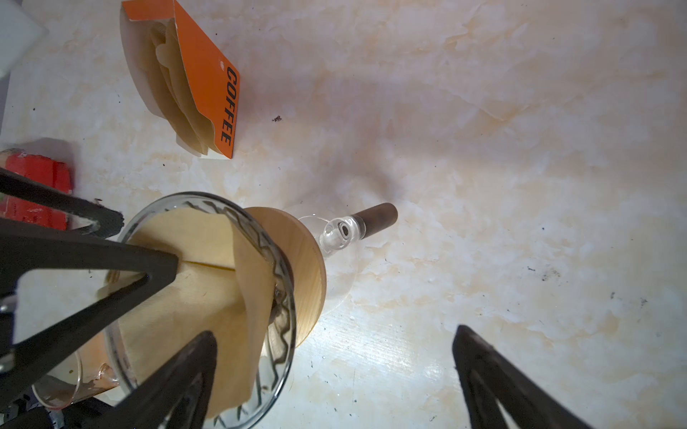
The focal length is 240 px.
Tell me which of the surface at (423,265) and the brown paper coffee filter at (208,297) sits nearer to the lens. the brown paper coffee filter at (208,297)
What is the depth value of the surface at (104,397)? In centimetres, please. 35.2 centimetres
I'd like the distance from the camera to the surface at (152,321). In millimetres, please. 131 millimetres
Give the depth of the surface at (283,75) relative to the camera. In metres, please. 0.307 metres
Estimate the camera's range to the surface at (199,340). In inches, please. 3.4 inches
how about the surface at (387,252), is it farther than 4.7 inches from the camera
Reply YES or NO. YES
